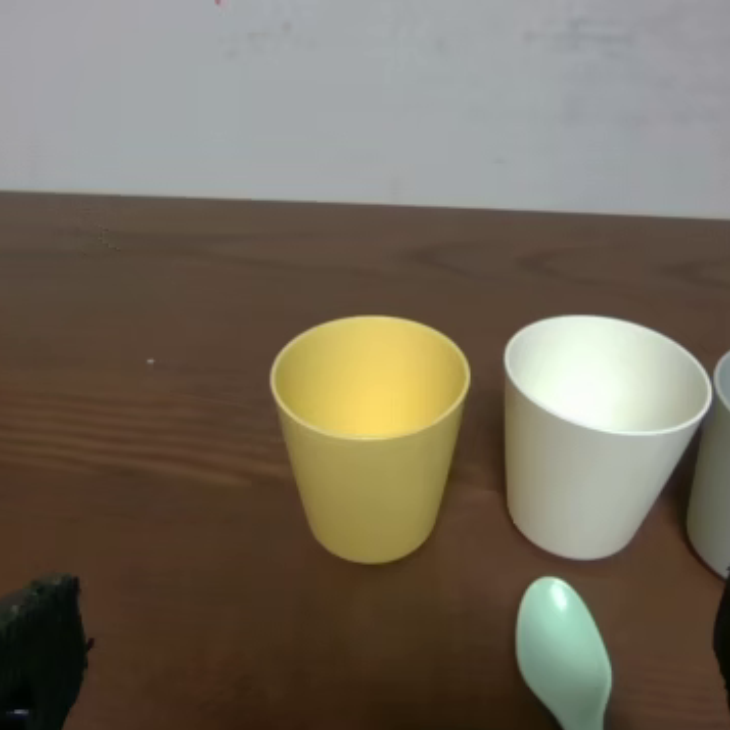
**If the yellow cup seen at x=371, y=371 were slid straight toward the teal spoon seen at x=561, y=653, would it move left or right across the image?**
right

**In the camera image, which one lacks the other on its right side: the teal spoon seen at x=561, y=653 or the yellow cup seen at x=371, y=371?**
the teal spoon

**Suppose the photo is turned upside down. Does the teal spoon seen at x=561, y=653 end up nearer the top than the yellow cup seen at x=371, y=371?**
yes

